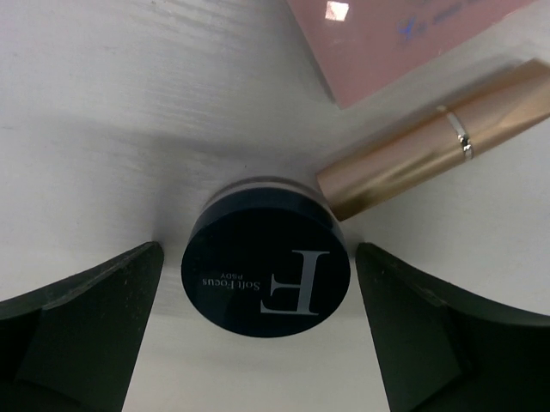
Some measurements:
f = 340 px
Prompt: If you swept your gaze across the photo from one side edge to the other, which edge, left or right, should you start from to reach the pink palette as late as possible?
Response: left

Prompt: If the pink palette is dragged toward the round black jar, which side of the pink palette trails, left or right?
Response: right

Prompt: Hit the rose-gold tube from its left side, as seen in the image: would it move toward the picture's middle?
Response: no

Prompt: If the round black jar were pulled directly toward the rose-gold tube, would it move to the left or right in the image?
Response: right

